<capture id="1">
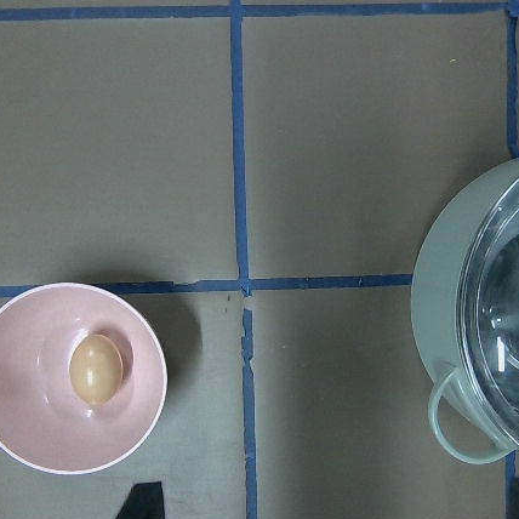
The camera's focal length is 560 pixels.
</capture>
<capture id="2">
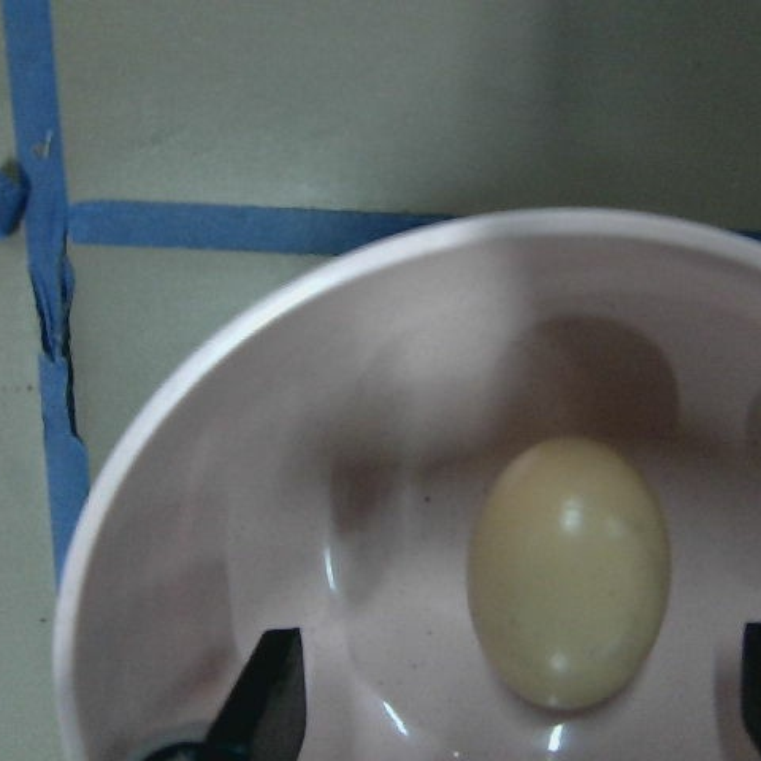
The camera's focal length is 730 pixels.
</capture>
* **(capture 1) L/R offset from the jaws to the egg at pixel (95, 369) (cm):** 17.2 to the left
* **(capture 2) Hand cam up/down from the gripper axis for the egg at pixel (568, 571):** up
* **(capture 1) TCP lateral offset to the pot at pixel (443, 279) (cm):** 10.0 to the right
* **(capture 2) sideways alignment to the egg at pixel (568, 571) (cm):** 0.9 to the right
